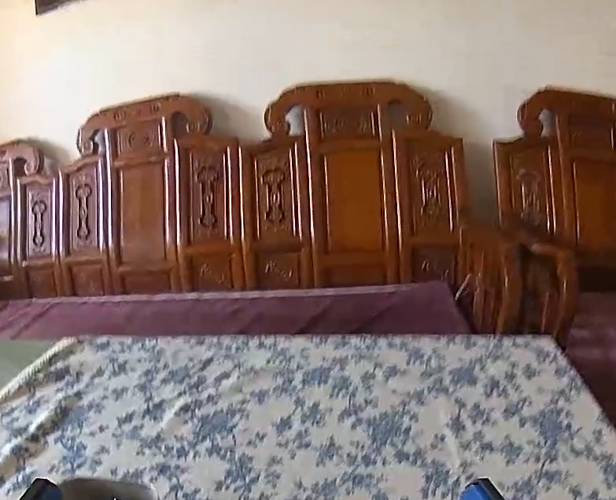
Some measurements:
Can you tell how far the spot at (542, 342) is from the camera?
2.7 feet.
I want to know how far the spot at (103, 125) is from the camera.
5.3 feet.
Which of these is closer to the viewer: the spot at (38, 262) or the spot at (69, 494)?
The spot at (69, 494).
